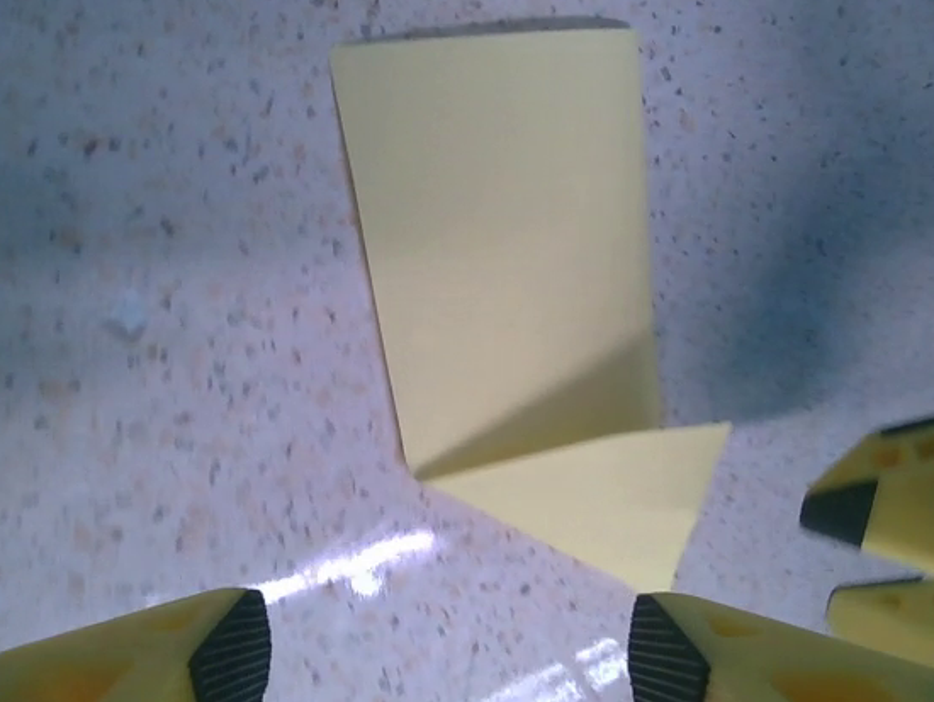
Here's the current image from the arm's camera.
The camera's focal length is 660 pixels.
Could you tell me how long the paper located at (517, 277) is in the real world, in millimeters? 161
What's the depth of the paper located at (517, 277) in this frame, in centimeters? 18.0
